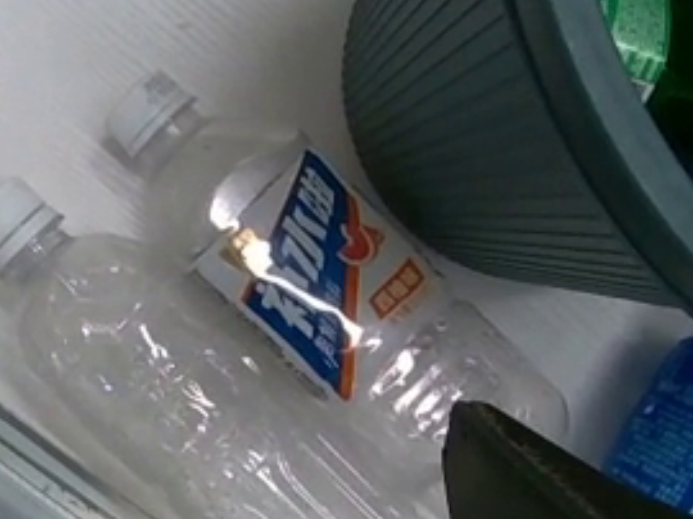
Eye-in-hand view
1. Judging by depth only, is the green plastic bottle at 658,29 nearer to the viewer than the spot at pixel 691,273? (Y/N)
N
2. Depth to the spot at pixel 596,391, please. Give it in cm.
42.8
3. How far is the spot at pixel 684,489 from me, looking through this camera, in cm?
38.7
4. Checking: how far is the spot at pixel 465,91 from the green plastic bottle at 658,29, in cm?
14.5
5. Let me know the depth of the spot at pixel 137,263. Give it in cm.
35.0
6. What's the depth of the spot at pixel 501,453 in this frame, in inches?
4.9
